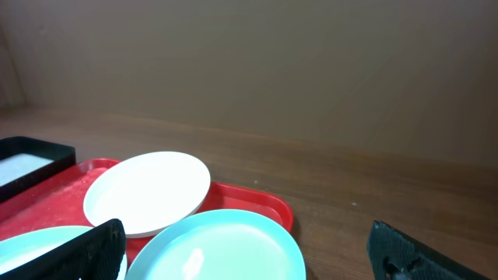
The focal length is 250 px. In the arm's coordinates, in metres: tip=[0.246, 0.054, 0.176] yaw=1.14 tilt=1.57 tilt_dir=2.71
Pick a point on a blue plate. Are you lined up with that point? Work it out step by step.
Blue plate: pixel (226, 249)
Spot straight below the gripper: below the image
Gap right in the image ≈ -0.022 m
Gap up in the image ≈ 0.149 m
Image right, in the arm's axes = (cos(yaw), sin(yaw)) = (cos(1.14), sin(1.14)) = (0.418, 0.909)
Image up, in the arm's axes = (-sin(yaw), cos(yaw)) = (-0.909, 0.418)
Move = gap right × image right + gap up × image up = -0.022 × (0.418, 0.909) + 0.149 × (-0.909, 0.418) = (-0.145, 0.042) m
Target = tip + move = (0.246, 0.054) + (-0.145, 0.042) = (0.101, 0.096) m
Length of the move = √((-0.145)² + 0.042²) = 0.151 m
Lined up (within 0.02 m)? 0.151 ≥ 0.02, so no
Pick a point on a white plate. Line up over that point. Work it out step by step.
White plate: pixel (148, 190)
Spot straight below the gripper: below the image
Gap right in the image ≈ -0.162 m
Gap up in the image ≈ 0.271 m
Image right, in the arm's axes = (cos(yaw), sin(yaw)) = (cos(1.14), sin(1.14)) = (0.418, 0.909)
Image up, in the arm's axes = (-sin(yaw), cos(yaw)) = (-0.909, 0.418)
Move = gap right × image right + gap up × image up = -0.162 × (0.418, 0.909) + 0.271 × (-0.909, 0.418) = (-0.314, -0.034) m
Target = tip + move = (0.246, 0.054) + (-0.314, -0.034) = (-0.068, 0.020) m
Length of the move = √((-0.314)² + (-0.034)²) = 0.316 m
Lined up before moving (within 0.02 m)? 0.316 ≥ 0.02, so no
